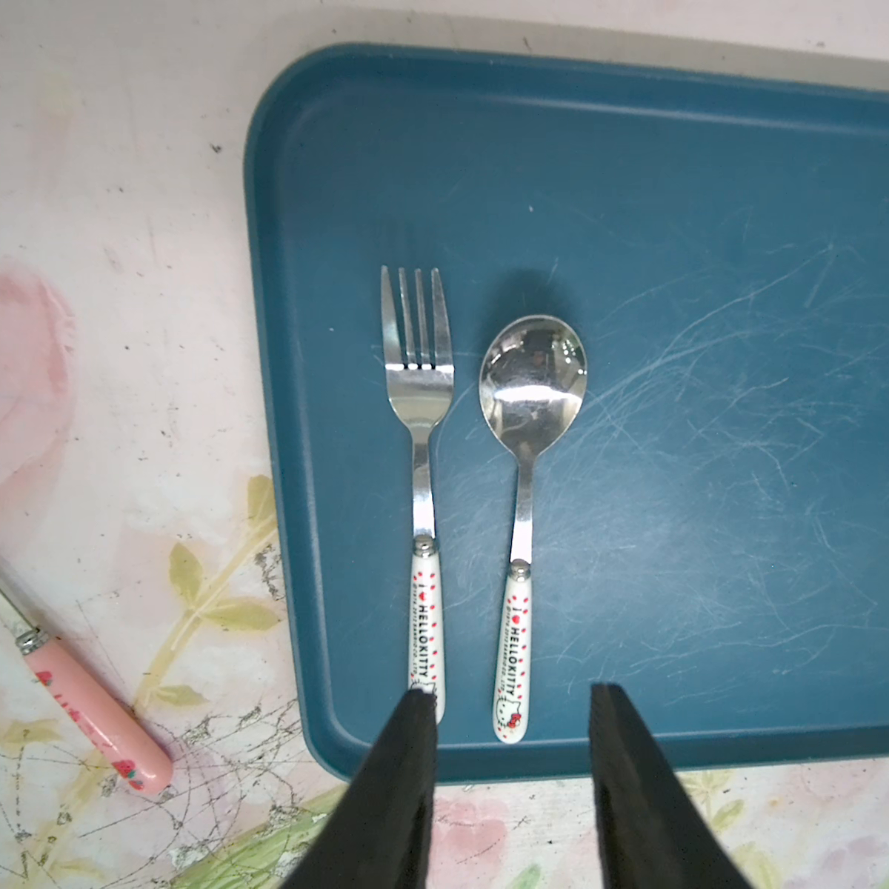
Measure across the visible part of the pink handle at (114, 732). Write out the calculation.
True span ≈ 7.8 cm
Edges: (37, 649), (164, 787)
Span in pixels = √((164 − 37)² + (787 − 649)²) = 188 px
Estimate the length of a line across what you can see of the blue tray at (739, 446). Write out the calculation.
True span ≈ 27.7 cm
Edges: (739, 80), (739, 762)
Span in pixels = 762 − 80 = 682 px
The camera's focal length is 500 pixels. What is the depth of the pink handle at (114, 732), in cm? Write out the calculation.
Depth = focal length × true span / span in pixels = 500 × 7.8 / 188 = 20.7 cm
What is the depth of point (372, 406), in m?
0.180
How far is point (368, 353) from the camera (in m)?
0.173
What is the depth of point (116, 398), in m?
0.174
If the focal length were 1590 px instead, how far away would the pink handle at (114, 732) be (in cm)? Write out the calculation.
Depth = focal length × true span / span in pixels = 1590 × 7.8 / 188 = 66.0 cm
